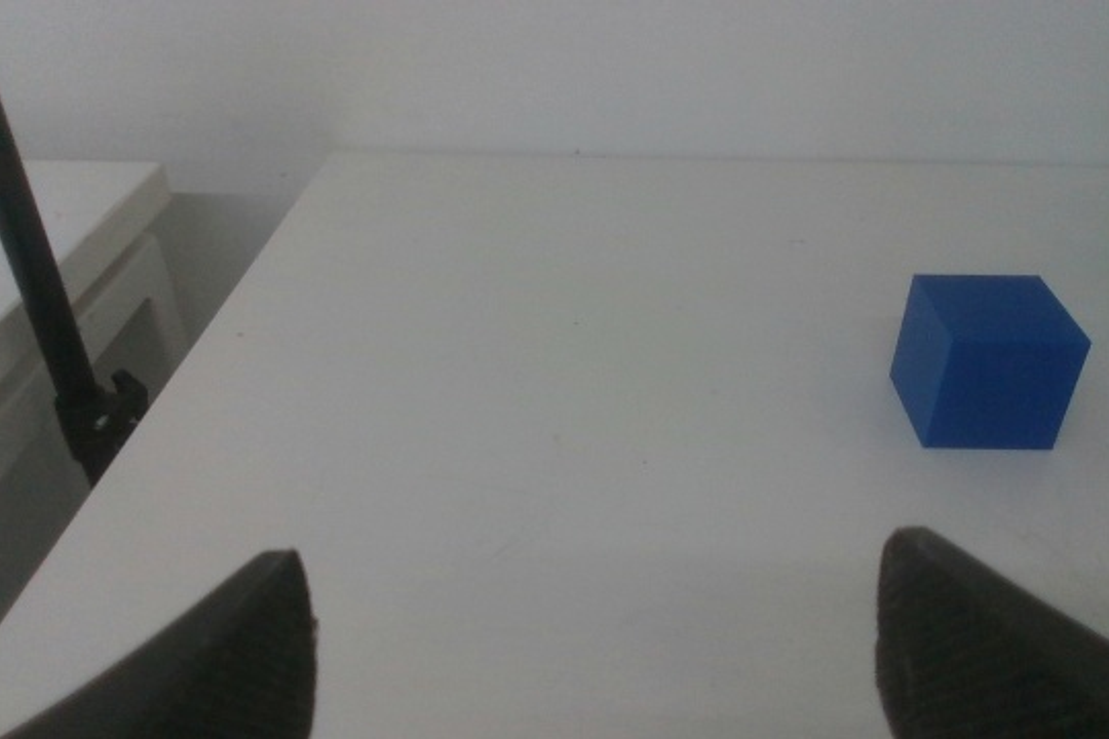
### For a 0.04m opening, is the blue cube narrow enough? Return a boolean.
false

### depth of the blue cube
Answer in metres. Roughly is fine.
0.34m

